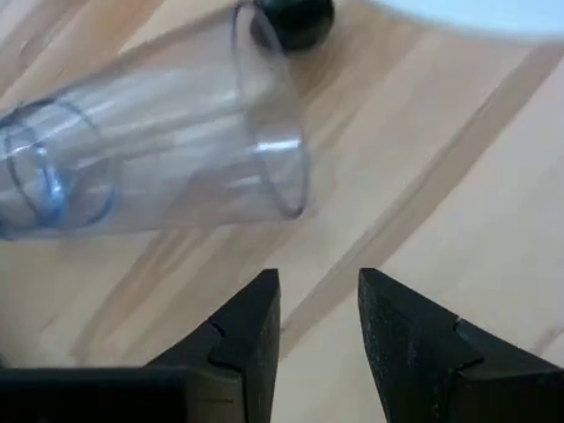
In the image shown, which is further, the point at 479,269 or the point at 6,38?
the point at 6,38

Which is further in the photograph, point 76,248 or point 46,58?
point 46,58

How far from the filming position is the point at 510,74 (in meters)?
0.189

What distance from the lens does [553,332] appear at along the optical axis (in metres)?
0.167

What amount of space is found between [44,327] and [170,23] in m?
0.182

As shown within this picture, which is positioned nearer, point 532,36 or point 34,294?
point 532,36

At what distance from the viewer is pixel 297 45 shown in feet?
0.644

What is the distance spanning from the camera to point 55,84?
240 millimetres

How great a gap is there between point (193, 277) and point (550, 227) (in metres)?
0.165

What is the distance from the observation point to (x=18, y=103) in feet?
0.794

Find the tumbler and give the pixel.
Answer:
(126, 143)

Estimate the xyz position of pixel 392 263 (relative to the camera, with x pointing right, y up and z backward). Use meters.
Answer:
(0.050, -0.024, -0.185)

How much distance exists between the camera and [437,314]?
7.6cm

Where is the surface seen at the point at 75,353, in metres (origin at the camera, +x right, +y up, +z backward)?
(-0.107, -0.074, -0.208)

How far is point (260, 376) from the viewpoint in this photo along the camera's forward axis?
0.072 meters

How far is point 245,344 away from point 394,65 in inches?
6.92

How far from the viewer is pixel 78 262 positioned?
0.711 ft
